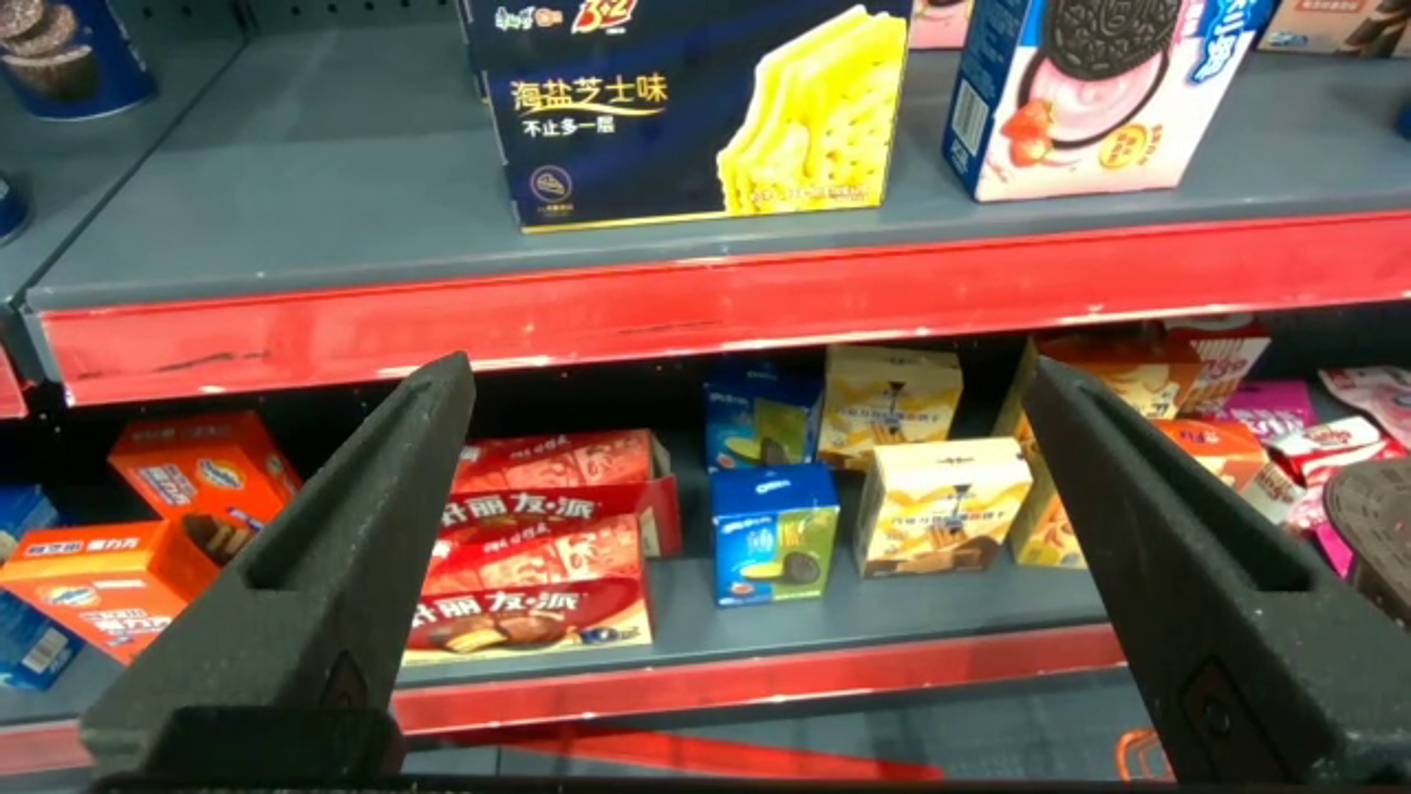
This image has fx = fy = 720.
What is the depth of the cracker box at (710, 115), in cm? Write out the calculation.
Actual size ≈ 14.5 cm
Endpoints: (492, 115), (896, 115)
Size in pixels = 896 - 492 = 404 px
Depth = focal length * actual size / size in pixels = 720 * 14.5 / 404 = 25.8 cm
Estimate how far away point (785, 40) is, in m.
0.241
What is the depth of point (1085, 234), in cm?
29.1
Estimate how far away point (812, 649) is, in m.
0.564
